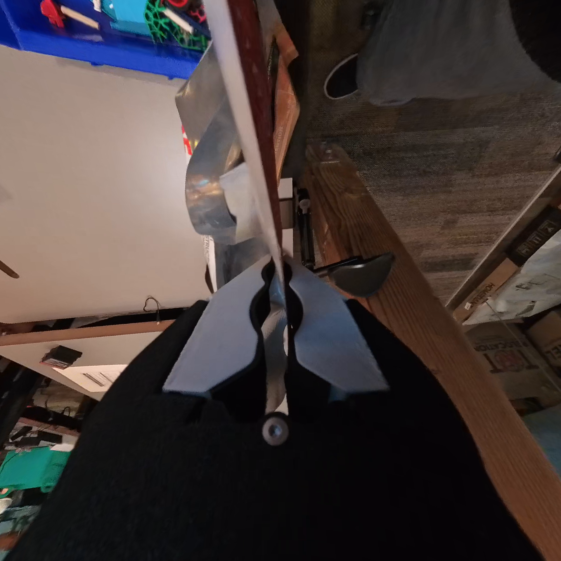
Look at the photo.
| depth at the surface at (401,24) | 0.42 metres |
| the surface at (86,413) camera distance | 2.59 metres |
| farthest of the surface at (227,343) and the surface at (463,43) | the surface at (463,43) |
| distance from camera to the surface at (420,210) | 1.40 metres |
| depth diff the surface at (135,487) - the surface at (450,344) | -0.38 metres |
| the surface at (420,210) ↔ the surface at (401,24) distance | 1.16 metres |
